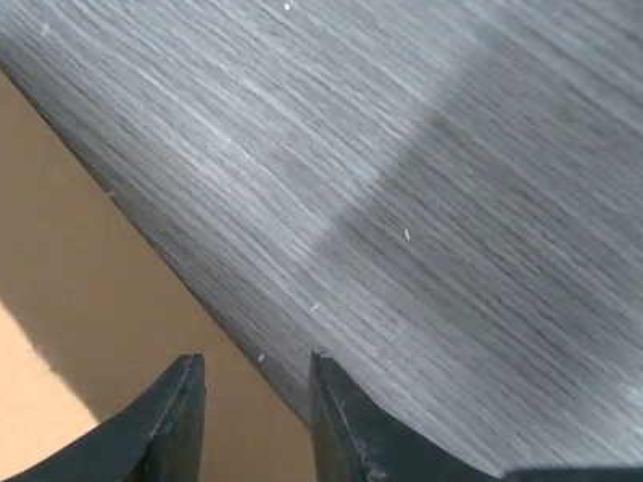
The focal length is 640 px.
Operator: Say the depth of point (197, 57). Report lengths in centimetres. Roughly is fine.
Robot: 19cm
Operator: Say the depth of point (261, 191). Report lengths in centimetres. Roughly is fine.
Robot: 19cm
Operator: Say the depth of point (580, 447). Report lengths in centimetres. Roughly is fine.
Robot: 17cm
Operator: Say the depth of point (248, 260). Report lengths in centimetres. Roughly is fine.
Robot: 20cm
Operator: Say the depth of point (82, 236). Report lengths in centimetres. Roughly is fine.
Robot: 19cm
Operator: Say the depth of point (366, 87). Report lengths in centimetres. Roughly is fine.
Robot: 17cm
